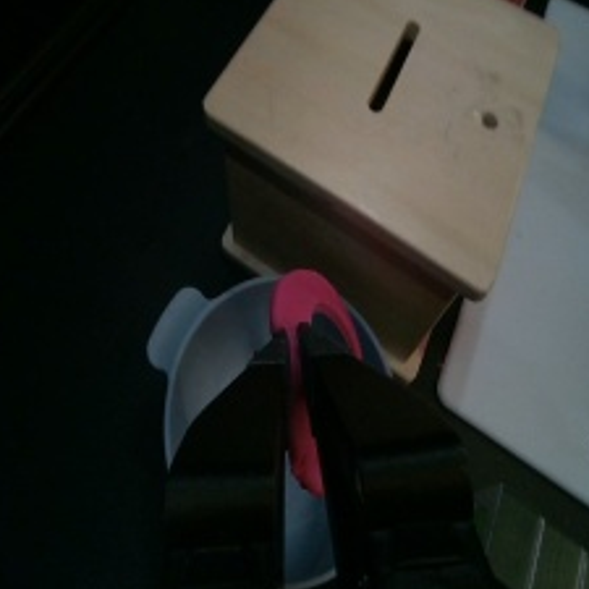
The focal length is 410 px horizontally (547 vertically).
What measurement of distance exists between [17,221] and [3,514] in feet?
0.630

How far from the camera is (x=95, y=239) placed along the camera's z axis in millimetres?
365

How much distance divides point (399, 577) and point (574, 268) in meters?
0.372

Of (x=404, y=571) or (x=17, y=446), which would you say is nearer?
(x=404, y=571)

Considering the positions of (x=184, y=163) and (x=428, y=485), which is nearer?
(x=428, y=485)

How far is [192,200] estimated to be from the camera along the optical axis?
1.248 feet

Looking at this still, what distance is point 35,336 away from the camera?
0.336 meters

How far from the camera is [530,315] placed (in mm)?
340

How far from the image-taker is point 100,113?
0.410m

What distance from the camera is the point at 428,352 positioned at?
0.330m

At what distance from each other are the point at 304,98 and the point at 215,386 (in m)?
0.166

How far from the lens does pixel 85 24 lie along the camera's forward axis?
45.0 cm

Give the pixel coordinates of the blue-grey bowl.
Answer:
[208, 365]

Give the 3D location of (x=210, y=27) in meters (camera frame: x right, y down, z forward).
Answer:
(-0.094, -0.225, 0.453)

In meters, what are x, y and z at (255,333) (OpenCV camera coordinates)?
(-0.030, 0.022, 0.313)

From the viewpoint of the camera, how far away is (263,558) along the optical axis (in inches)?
2.73

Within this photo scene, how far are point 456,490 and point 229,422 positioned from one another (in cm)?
4.5

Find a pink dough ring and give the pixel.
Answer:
(299, 299)

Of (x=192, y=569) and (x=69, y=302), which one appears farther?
(x=69, y=302)
